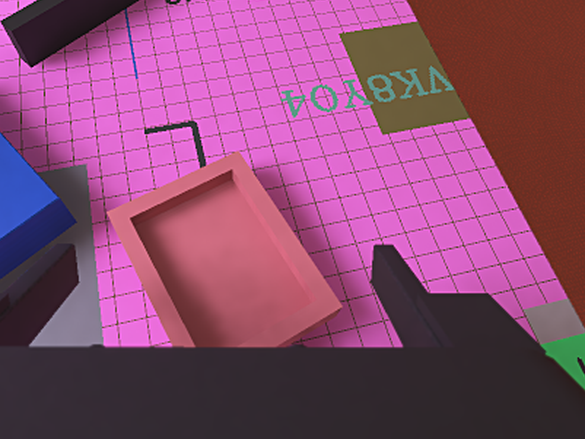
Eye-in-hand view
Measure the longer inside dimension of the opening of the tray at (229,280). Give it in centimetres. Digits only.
6.3

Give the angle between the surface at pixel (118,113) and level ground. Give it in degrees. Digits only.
0

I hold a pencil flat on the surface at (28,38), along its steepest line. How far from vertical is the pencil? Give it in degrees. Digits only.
0

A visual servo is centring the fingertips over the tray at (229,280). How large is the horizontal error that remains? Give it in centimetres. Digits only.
1.2

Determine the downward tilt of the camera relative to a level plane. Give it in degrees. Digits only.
64

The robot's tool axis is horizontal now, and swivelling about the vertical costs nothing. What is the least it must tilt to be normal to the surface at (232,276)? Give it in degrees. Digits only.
90

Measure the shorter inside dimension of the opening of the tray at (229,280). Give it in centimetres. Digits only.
4.5

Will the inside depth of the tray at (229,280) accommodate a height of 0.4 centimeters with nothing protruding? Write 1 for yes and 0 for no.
1

